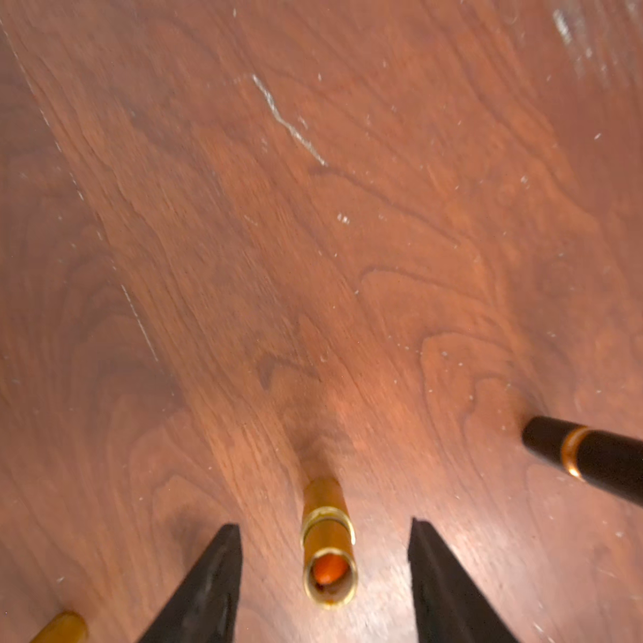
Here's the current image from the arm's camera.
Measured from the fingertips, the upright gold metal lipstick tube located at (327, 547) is 21 mm away.
